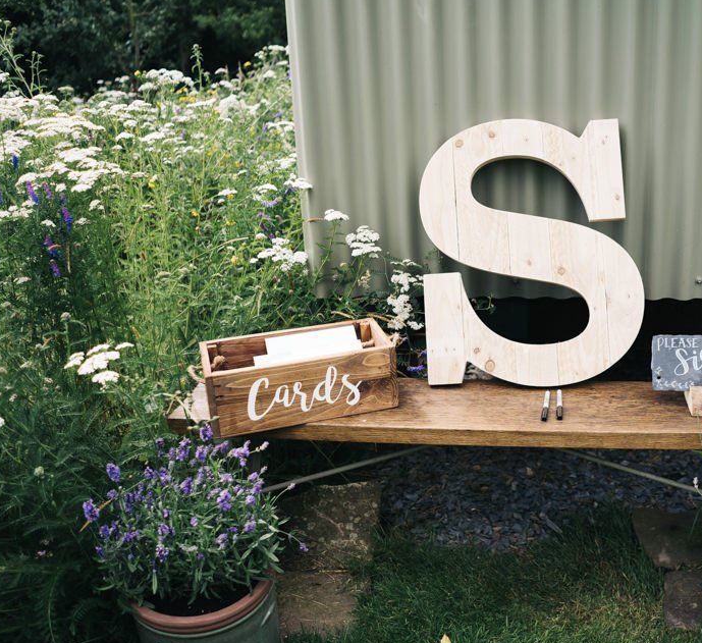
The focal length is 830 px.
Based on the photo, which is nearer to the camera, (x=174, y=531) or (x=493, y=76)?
(x=174, y=531)

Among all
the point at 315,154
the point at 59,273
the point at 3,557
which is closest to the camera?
the point at 3,557

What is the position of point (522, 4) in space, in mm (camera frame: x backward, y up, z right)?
(-3422, 1310, 707)

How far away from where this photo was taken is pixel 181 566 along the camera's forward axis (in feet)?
8.76

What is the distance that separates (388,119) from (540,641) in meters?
2.21

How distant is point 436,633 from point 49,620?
1372 mm

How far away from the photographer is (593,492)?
12.7 ft

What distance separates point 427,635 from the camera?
3045 mm

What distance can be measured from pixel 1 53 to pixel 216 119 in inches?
57.2

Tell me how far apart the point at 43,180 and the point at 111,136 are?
6.50 ft

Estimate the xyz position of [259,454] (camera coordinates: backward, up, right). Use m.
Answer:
(-3.18, -0.51, -0.35)

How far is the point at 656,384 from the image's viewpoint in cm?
300

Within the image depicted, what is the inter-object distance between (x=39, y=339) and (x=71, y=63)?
10981mm

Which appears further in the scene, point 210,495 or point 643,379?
point 643,379

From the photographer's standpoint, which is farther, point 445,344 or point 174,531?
point 445,344

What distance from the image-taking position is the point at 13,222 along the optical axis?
330 cm

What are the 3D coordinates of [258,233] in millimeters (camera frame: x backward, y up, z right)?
(-3821, 405, -428)

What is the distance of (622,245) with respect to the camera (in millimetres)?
3628

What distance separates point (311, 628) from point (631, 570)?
4.18ft

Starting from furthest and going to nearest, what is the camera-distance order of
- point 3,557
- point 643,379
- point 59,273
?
point 643,379, point 59,273, point 3,557

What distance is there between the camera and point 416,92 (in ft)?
11.8

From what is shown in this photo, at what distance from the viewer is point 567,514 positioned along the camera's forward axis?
372cm

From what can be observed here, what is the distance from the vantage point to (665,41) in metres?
3.36
